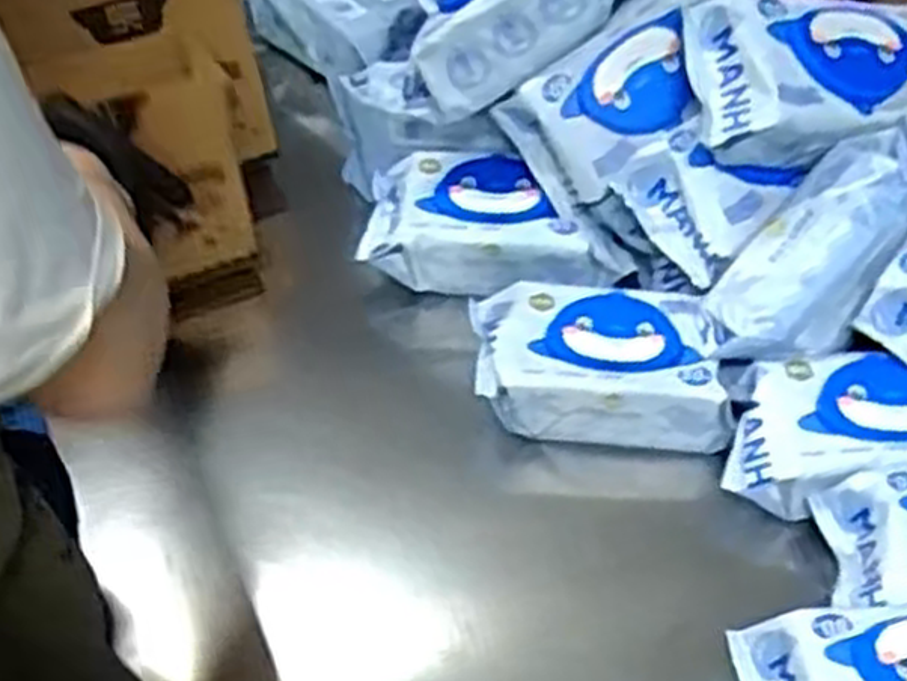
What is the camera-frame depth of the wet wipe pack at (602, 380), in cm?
83.7
